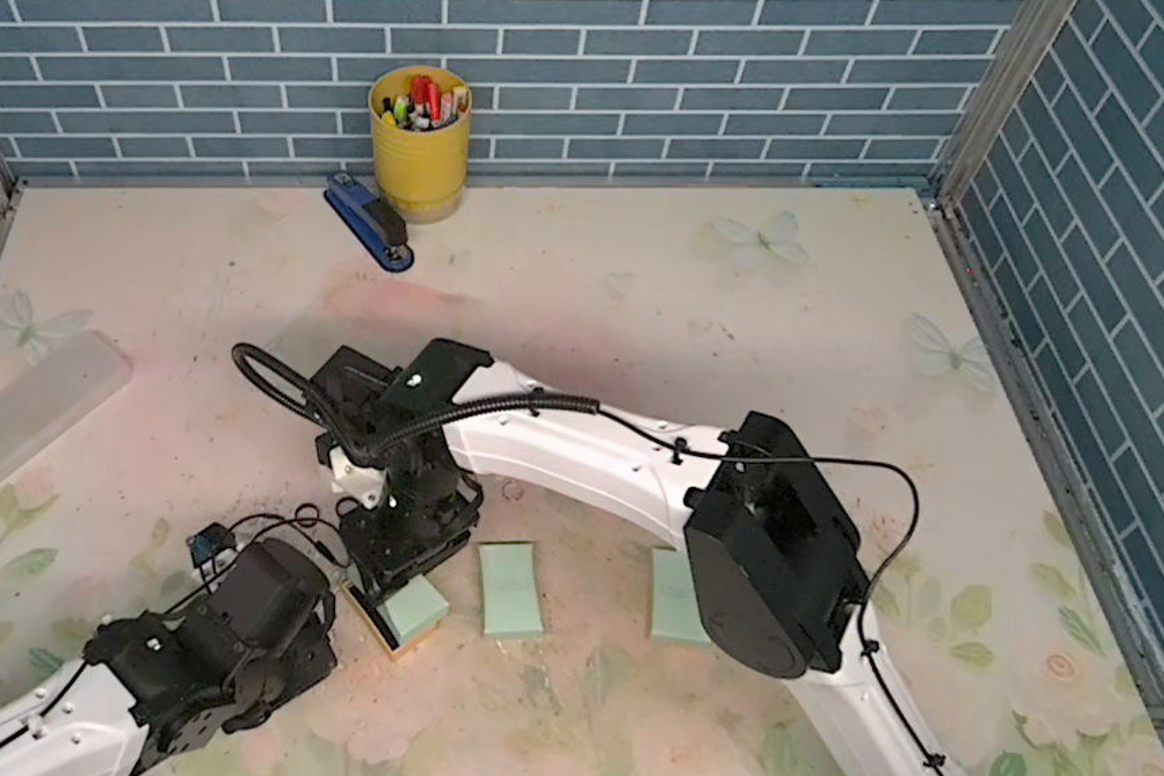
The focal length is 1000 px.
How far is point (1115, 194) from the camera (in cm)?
98.0
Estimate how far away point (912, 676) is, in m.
0.863
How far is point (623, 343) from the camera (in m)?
1.086
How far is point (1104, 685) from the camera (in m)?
0.864
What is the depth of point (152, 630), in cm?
63.2
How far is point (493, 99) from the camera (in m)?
1.187
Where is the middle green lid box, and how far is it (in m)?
(510, 577), 0.892 m
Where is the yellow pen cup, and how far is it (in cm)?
(421, 115), 113.7 cm
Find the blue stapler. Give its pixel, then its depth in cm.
(381, 229), 113.2 cm
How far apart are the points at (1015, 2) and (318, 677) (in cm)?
98.6
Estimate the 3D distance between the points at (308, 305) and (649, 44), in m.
0.481
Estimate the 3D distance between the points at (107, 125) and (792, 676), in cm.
97.4
